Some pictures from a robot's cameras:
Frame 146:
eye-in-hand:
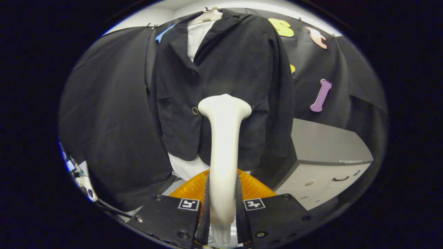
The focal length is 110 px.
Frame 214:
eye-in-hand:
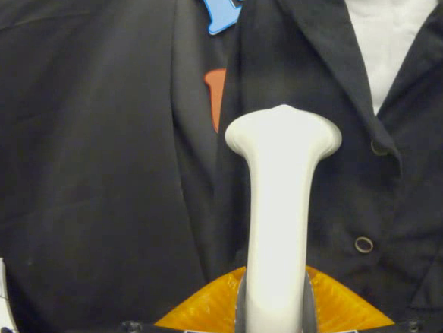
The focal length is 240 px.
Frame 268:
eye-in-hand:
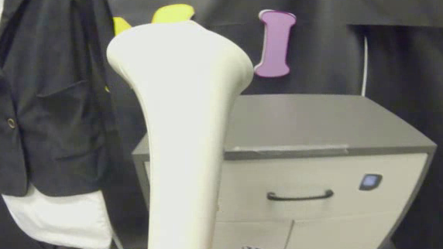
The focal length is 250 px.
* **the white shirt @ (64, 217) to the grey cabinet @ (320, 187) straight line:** 0.55 metres
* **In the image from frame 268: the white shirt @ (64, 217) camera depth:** 0.46 metres
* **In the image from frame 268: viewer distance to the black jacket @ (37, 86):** 0.37 metres
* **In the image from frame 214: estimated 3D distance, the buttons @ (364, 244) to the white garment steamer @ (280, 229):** 0.18 metres
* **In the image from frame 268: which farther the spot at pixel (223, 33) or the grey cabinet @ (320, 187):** The spot at pixel (223, 33)
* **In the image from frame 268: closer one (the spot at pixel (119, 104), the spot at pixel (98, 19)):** The spot at pixel (98, 19)
